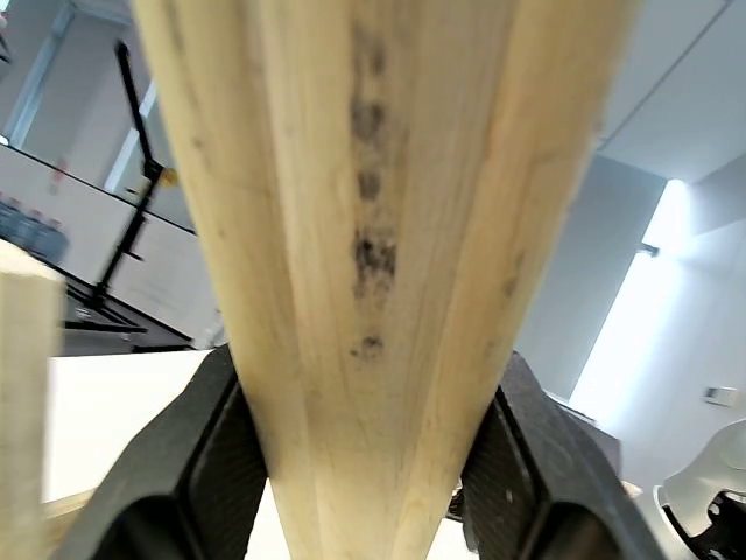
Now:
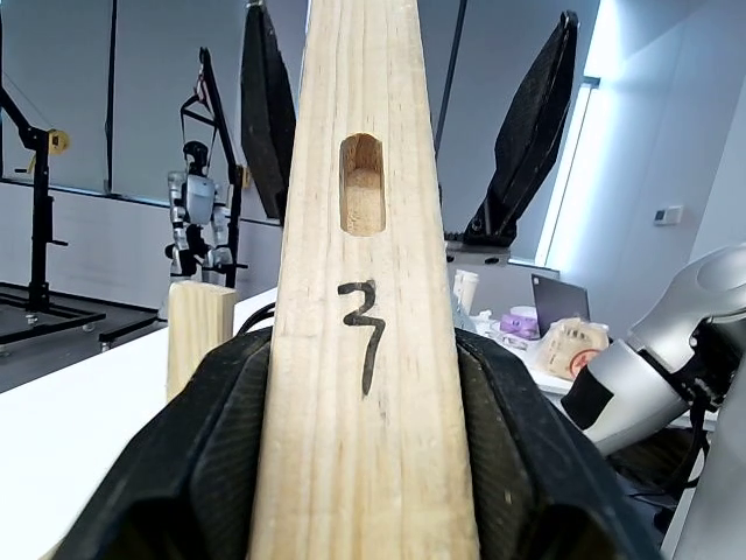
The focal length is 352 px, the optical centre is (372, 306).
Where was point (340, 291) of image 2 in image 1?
moved
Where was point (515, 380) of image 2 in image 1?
on the gripper
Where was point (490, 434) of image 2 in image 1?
on the gripper
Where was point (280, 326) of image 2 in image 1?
moved
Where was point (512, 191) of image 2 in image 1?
moved
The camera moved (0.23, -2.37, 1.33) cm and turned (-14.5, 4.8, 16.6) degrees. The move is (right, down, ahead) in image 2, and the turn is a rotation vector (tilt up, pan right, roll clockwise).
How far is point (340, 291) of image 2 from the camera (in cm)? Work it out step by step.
Same point in image 1: it moved, so can't triangulate
Depth by eye ~ 8.1 cm
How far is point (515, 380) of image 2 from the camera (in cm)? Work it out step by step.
Same point in image 1: it moves with the camera, so can't triangulate
Depth by eye ~ 6.7 cm
